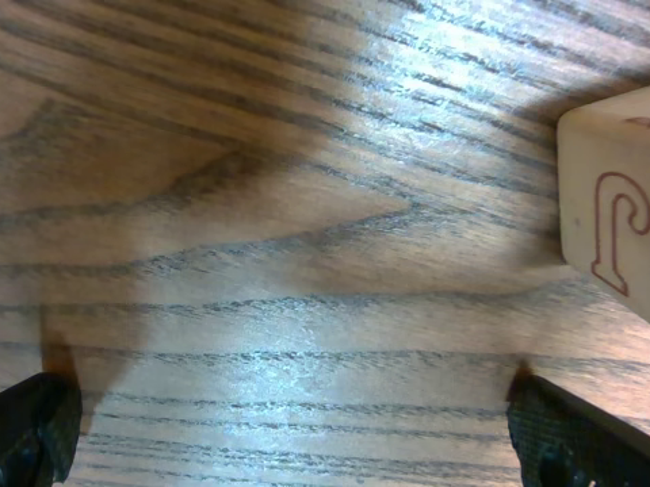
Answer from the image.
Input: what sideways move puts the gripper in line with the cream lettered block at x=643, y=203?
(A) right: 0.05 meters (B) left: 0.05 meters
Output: (A)
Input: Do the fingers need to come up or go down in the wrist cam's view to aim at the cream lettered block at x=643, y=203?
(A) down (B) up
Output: (B)
